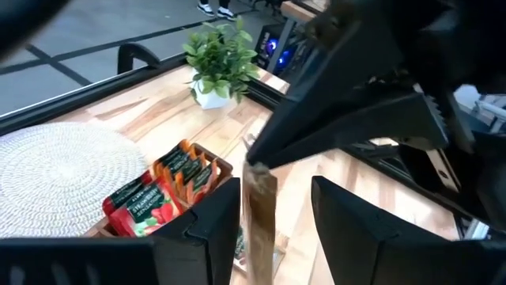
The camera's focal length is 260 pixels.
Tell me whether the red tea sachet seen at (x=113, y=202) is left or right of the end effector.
Left
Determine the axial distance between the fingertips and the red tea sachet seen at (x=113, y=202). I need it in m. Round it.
0.13 meters
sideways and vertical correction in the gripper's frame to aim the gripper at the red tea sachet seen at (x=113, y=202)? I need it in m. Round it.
0.16 meters left, then 0.09 meters down
